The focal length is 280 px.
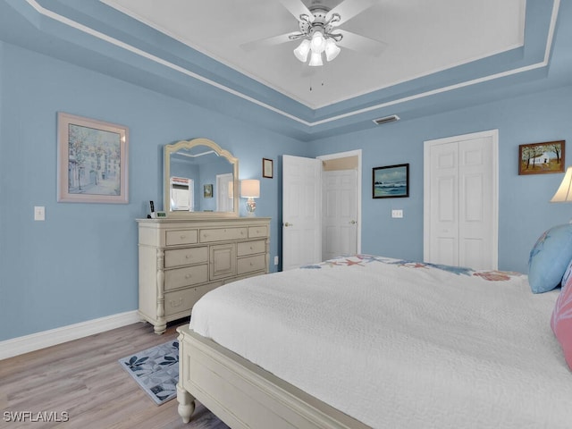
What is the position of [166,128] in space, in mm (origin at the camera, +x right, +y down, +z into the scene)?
(-1343, -971, 3195)

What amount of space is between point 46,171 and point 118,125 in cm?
74

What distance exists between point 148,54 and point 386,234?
3627 millimetres

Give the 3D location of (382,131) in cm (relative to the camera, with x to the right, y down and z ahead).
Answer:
(143, -123, 424)

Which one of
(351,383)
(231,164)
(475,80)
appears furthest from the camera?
(231,164)

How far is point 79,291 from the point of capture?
2.59 m

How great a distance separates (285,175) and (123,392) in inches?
134

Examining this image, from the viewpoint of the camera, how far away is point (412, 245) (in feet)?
12.9

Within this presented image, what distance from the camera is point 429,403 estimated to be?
781 millimetres

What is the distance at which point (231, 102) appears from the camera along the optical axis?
11.2 feet

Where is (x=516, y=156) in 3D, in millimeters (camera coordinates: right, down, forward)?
(2602, -652, 3209)

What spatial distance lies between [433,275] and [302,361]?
1.26 meters

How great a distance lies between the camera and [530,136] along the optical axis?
10.3 ft

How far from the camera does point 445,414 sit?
29.7 inches

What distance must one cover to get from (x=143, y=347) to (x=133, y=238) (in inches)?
43.2

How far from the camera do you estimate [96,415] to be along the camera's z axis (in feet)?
5.28

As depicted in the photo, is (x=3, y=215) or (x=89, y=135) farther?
(x=89, y=135)

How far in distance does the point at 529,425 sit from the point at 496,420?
2.5 inches

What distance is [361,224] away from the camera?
4453 mm

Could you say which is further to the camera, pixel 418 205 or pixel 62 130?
pixel 418 205

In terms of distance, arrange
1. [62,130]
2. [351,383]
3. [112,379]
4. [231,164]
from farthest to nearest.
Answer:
[231,164] > [62,130] > [112,379] > [351,383]

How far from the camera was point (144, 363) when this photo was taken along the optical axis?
2.13m
